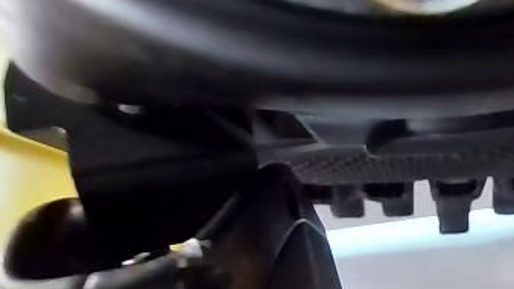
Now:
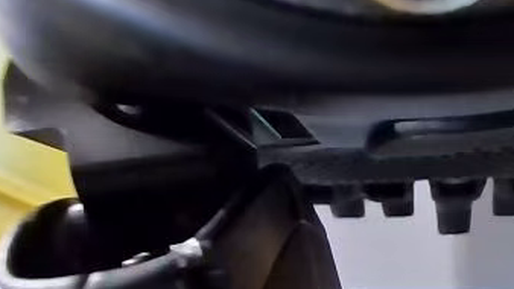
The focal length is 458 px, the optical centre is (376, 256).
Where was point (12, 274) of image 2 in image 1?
on the gripper
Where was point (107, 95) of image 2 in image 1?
on the gripper
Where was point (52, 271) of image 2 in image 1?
on the gripper
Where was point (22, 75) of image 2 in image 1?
on the gripper
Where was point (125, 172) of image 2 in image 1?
on the gripper
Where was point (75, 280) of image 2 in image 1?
on the gripper
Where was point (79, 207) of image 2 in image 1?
on the gripper
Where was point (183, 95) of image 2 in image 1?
on the gripper
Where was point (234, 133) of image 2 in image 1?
on the gripper
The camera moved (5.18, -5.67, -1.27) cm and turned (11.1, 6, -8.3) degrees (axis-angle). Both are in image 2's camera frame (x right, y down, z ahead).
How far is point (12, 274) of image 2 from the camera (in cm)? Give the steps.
Match in image 1: it moves with the camera, so can't triangulate
Depth ≈ 5.8 cm
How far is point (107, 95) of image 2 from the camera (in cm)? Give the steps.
Match in image 1: it moves with the camera, so can't triangulate
Depth ≈ 6.3 cm
